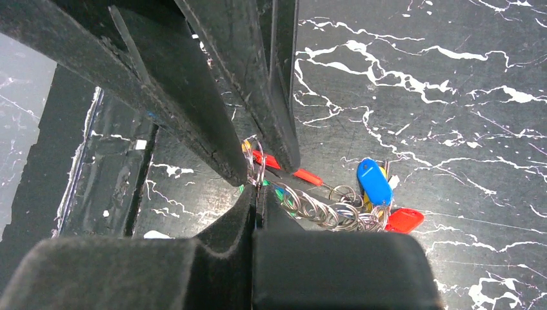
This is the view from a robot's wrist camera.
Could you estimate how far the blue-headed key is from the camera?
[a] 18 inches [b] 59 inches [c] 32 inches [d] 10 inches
d
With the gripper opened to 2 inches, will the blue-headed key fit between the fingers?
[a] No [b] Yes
b
